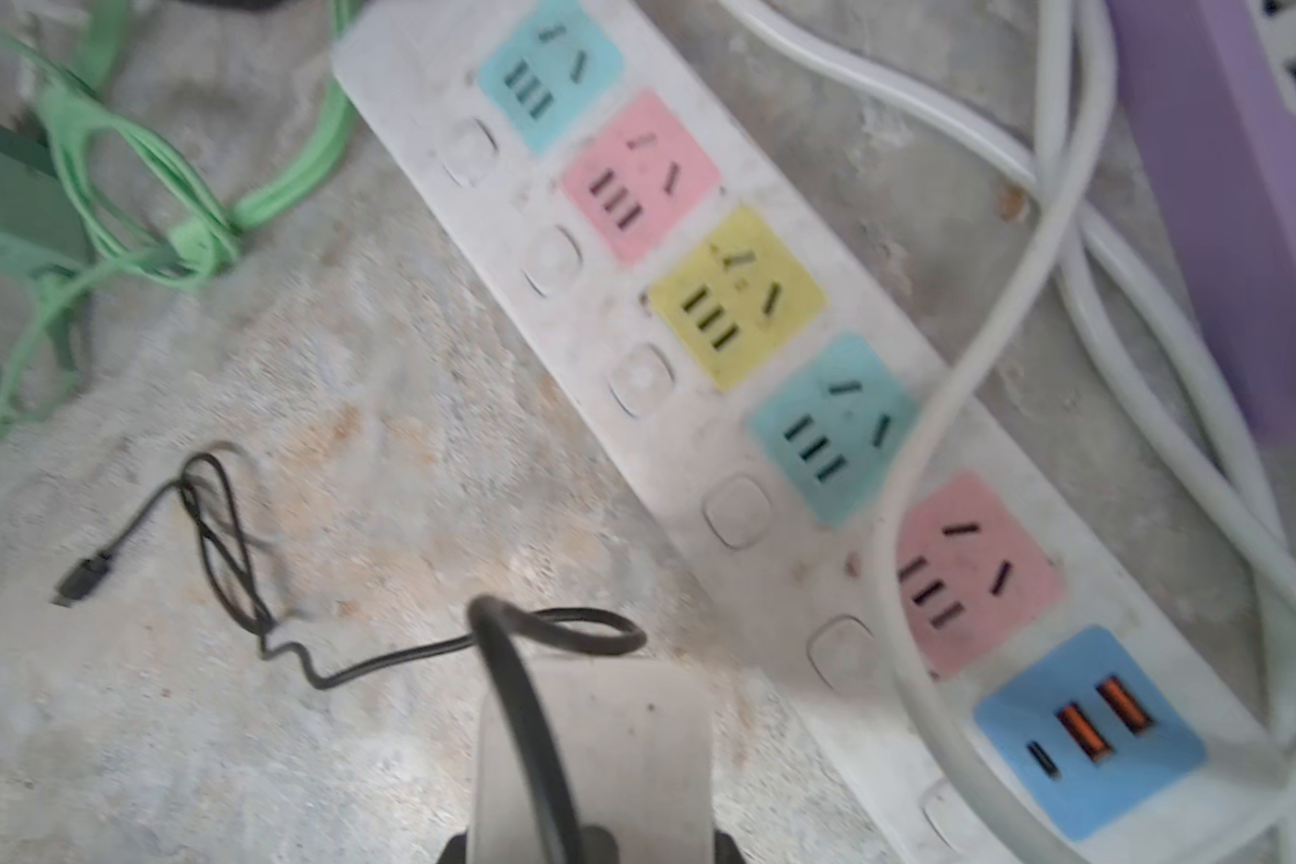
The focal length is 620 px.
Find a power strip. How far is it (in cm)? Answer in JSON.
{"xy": [746, 369], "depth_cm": 16.2}
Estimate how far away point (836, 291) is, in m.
0.16
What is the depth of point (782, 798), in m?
0.18
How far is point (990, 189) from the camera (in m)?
0.17
